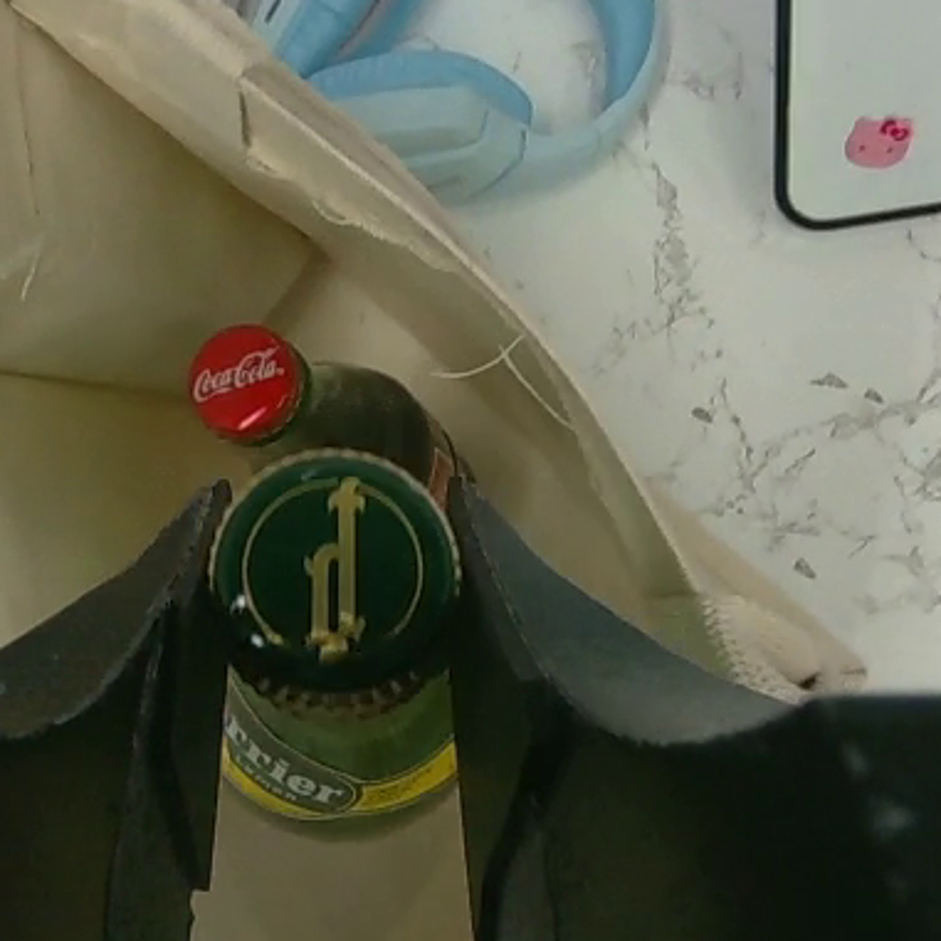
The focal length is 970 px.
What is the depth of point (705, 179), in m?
0.50
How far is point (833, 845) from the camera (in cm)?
3.8
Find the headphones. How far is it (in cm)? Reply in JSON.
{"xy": [403, 104], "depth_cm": 45.1}
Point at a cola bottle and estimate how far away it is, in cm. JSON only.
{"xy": [245, 381], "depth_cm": 22.7}
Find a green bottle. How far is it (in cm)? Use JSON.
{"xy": [334, 586], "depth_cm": 10.7}
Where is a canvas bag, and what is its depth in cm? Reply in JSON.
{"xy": [45, 401], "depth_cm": 35.1}
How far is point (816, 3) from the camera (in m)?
0.41
